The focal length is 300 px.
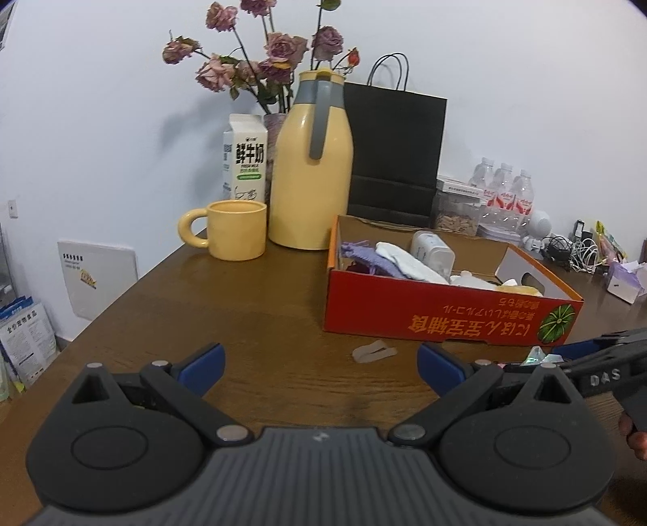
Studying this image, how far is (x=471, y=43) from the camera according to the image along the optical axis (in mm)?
541

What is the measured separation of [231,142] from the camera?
522 mm

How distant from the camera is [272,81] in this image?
1.585 feet

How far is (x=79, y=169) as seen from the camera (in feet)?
2.374

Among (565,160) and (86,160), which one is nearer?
(565,160)

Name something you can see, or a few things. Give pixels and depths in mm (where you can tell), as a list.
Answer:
- red cardboard box [449, 320]: 287 mm
- yellow mug [235, 235]: 431 mm
- yellow thermos jug [311, 170]: 461 mm
- pale hair band [374, 351]
- black paper bag [396, 150]: 578 mm
- milk carton [245, 162]: 544 mm

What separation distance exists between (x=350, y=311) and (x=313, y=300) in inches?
3.24

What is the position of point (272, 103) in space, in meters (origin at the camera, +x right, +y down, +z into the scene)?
(-0.101, -0.344, 0.550)

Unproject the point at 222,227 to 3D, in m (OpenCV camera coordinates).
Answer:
(-0.146, -0.064, 0.425)

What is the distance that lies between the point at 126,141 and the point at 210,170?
306 millimetres

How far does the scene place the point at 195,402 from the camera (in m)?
0.070

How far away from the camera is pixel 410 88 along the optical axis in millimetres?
614

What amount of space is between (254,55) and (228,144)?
294 millimetres

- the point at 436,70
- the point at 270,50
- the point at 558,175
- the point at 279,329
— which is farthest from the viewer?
the point at 558,175

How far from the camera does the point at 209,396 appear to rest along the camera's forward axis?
210 millimetres

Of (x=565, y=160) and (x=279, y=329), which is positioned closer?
(x=279, y=329)

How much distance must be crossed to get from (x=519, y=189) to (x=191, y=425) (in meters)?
0.851

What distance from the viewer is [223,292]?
0.360 m
